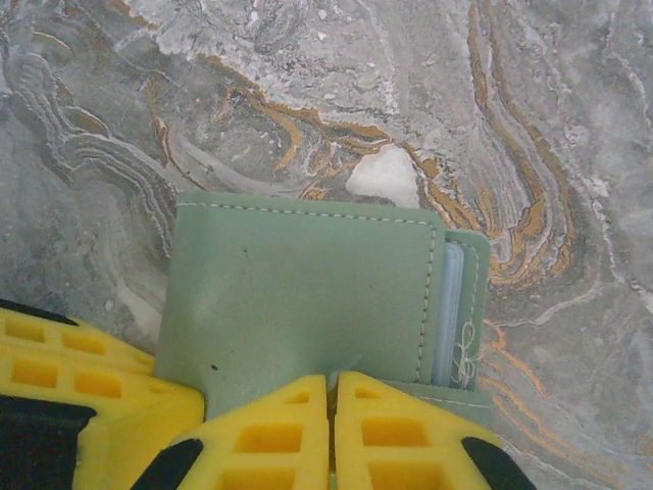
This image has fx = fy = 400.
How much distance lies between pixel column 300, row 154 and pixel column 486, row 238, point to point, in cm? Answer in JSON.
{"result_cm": 5.7}
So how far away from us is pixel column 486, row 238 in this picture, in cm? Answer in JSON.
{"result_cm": 10.5}
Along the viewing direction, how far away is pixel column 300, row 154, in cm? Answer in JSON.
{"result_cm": 11.6}
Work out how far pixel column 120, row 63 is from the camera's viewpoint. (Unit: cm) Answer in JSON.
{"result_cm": 12.3}
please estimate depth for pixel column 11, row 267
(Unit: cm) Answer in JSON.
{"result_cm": 12.1}
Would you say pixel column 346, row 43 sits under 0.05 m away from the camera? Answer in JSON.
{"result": false}
